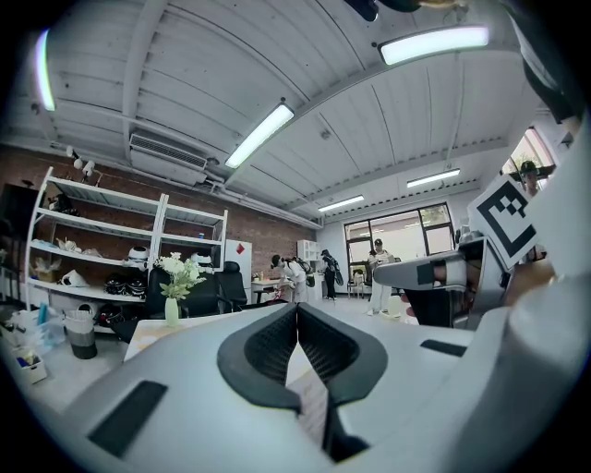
Compute the depth of the surface at (308, 217) in camera coordinates.
=> 5.2 m
Compute the depth of the surface at (186, 127) in camera coordinates.
=> 1.3 m
Compute the depth of the surface at (260, 132) in camera coordinates.
=> 1.3 m
Compute the depth of the surface at (306, 213) in camera coordinates.
=> 4.7 m
Compute the depth of the surface at (360, 276) in camera coordinates.
=> 4.0 m
Compute the depth of the surface at (289, 227) in camera coordinates.
=> 4.3 m
